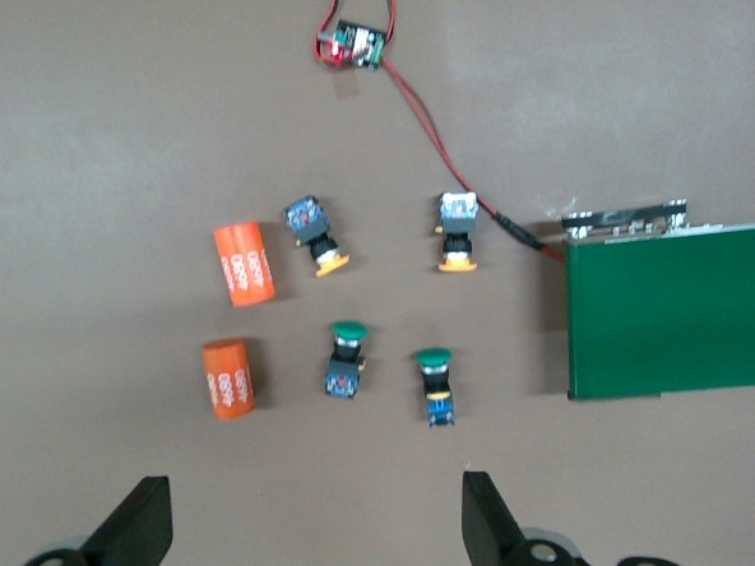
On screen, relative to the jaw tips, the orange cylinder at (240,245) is higher.
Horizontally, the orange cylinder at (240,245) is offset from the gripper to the left.
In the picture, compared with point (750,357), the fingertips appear lower.
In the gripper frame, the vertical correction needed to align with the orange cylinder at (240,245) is 9 centimetres up.
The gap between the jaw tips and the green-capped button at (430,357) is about 37 centimetres.
